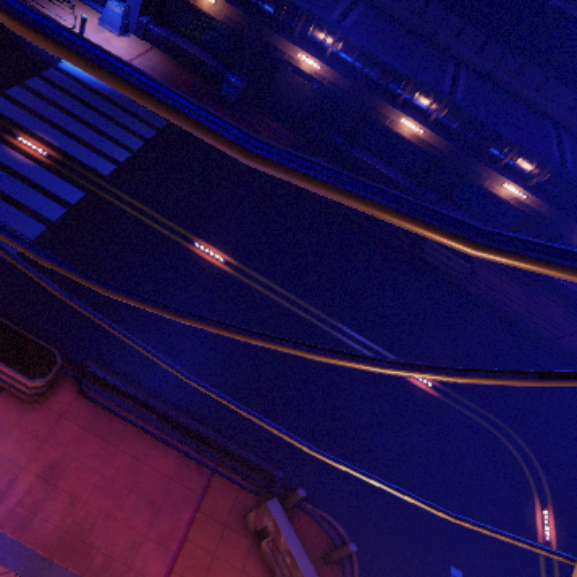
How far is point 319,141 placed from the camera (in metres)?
24.9

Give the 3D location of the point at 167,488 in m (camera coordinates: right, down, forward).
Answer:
(-2.65, 4.40, 10.60)

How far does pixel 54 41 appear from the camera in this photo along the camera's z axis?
5.61 ft

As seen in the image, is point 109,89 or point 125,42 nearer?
point 109,89

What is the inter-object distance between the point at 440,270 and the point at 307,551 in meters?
14.4

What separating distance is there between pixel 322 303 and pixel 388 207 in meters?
16.2

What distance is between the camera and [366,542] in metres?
12.4

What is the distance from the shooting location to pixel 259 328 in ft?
51.3

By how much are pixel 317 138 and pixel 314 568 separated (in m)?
18.8

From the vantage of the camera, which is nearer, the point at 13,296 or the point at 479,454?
the point at 13,296

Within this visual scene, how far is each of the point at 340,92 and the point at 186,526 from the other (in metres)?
19.1

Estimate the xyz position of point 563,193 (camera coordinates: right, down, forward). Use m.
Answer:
(11.17, -3.71, 24.06)

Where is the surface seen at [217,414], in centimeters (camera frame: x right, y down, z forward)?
(-183, 325, 1280)

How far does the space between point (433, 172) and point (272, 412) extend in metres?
15.5

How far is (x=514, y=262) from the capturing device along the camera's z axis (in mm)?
1772

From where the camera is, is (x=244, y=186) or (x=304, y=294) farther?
(x=244, y=186)

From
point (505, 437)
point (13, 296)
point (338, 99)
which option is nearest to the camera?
point (13, 296)

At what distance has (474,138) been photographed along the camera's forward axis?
23.7 m

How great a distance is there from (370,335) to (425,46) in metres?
10.7

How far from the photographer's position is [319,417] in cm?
1441

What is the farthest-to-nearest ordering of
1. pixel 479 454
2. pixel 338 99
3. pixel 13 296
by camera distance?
1. pixel 338 99
2. pixel 479 454
3. pixel 13 296

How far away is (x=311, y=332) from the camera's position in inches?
656

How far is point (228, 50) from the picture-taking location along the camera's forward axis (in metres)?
24.1
